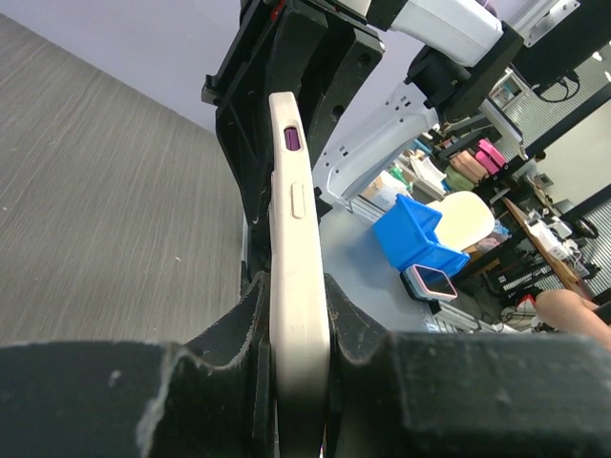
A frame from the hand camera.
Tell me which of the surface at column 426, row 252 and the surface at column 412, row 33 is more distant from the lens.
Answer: surface at column 426, row 252
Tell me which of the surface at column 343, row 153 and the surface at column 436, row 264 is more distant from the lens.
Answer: surface at column 436, row 264
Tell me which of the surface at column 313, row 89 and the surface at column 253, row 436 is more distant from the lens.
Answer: surface at column 313, row 89
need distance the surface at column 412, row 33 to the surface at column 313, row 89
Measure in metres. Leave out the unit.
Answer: 0.214
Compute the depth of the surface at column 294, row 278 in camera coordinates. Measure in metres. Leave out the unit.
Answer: 0.088
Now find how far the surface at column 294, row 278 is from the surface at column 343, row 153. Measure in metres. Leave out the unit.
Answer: 0.456
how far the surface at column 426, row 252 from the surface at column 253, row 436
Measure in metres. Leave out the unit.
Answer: 0.822
